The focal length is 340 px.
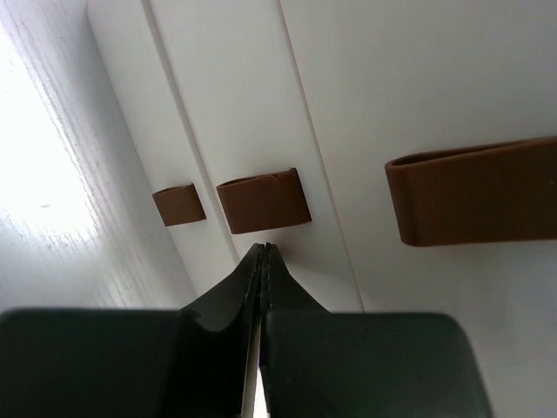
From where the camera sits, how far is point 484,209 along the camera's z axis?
7.4cm

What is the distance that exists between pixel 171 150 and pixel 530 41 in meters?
0.161

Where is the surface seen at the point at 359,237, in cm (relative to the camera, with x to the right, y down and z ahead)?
(2.7, 0.8, 11.6)

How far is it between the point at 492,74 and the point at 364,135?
35mm

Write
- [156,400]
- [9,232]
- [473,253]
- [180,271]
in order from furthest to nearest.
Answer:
1. [180,271]
2. [9,232]
3. [473,253]
4. [156,400]

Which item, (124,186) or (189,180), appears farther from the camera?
(124,186)

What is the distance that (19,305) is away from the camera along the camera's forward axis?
0.179m

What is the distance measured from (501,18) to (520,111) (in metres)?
0.019

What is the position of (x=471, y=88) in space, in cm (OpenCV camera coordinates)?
(4.4, -2.9, 7.7)

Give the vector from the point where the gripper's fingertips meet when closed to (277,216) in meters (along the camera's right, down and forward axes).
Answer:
(0.006, -0.016, -0.017)

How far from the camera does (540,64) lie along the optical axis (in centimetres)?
6.7

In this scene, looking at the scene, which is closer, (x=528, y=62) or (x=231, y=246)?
(x=528, y=62)

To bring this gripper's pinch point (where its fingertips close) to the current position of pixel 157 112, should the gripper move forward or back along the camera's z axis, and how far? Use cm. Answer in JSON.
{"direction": "forward", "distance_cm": 3.1}

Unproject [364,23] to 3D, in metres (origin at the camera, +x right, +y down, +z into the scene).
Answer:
(0.022, -0.050, 0.088)

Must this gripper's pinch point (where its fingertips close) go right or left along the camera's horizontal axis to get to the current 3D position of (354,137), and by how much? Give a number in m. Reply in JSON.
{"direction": "right", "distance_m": 0.029}

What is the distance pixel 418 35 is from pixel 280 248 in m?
0.094

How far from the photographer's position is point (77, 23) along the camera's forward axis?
194 millimetres

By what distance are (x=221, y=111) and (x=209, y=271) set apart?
107 mm

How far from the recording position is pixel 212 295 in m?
0.089

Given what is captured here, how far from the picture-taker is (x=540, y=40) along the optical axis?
66 millimetres

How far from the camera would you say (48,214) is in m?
0.187

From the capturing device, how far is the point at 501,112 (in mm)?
75

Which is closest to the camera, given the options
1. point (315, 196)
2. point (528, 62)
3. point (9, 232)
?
point (528, 62)

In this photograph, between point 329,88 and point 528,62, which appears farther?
point 329,88

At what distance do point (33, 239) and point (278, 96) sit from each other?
158 millimetres

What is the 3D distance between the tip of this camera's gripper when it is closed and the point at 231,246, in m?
0.037

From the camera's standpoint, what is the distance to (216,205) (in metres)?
0.174
